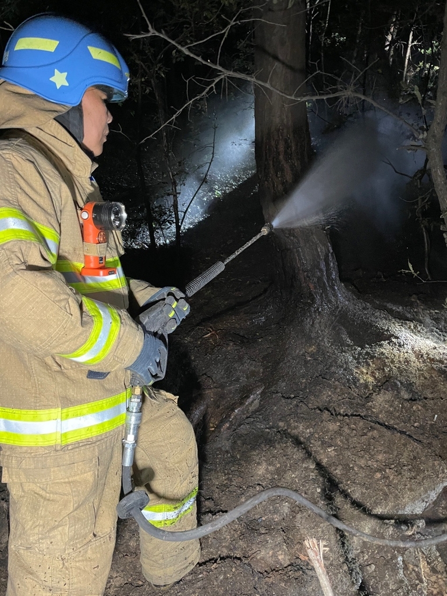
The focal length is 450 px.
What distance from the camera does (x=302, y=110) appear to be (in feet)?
13.3

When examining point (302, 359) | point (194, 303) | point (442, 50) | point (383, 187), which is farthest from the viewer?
point (383, 187)

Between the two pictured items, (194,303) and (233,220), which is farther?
(233,220)

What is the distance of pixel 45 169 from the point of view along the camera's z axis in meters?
1.76

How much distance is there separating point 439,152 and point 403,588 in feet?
8.21

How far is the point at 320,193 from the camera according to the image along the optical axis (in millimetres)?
4156

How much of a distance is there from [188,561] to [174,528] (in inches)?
10.5

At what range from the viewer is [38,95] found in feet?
6.40

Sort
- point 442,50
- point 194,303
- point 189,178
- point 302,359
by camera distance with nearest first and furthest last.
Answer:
1. point 442,50
2. point 302,359
3. point 194,303
4. point 189,178

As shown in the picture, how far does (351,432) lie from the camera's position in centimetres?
316

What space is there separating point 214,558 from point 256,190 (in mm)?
7318

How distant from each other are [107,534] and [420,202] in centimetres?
405

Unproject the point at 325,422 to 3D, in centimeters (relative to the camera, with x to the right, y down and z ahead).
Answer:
(73, 89, 324)

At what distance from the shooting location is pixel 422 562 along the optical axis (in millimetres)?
2812

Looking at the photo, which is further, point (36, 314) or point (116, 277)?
point (116, 277)

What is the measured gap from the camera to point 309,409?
11.1 feet

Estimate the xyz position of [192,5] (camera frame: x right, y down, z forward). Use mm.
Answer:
(-326, -3124, 4828)

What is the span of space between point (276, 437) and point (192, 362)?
1.24 m

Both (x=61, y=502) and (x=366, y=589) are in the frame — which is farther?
(x=366, y=589)

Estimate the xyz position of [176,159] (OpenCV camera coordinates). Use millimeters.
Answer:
(-968, -2833, 9227)

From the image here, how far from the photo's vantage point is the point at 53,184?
5.84 feet

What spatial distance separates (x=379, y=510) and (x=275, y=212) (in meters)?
2.51

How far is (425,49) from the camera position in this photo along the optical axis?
21.9 ft
